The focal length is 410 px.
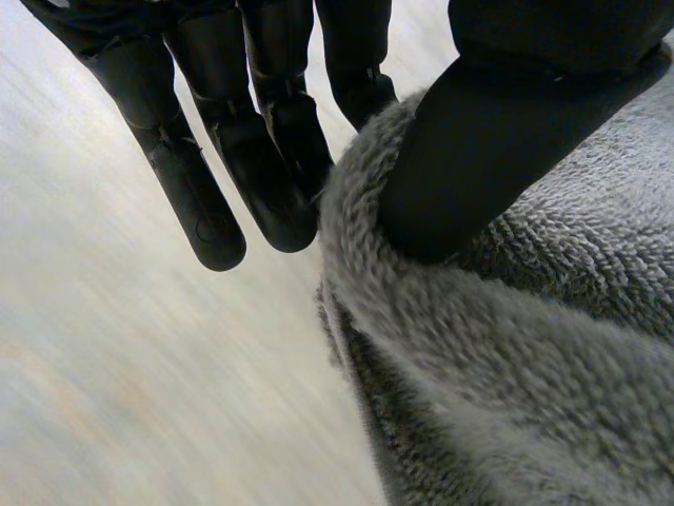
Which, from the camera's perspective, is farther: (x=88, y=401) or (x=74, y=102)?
(x=74, y=102)

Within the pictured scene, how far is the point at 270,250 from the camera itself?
0.55 meters

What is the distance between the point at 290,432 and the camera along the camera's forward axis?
49.2cm

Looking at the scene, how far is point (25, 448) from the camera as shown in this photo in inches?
16.69

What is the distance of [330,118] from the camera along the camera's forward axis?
0.63m

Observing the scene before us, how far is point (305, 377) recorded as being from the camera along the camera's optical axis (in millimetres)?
515

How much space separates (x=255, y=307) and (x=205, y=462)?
0.602ft

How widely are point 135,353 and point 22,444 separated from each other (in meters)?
0.13

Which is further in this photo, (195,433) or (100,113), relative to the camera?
(100,113)

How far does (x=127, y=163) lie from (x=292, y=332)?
307 millimetres

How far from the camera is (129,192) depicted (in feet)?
1.73

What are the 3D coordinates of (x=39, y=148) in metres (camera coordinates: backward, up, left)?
(-0.513, 0.136, 0.374)

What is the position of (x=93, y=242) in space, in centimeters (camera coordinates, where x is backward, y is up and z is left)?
(-49.8, 1.6, 29.7)

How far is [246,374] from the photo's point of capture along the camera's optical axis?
0.50 m

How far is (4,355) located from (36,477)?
0.429 ft

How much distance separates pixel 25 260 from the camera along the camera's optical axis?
1.554ft

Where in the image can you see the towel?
(507,357)
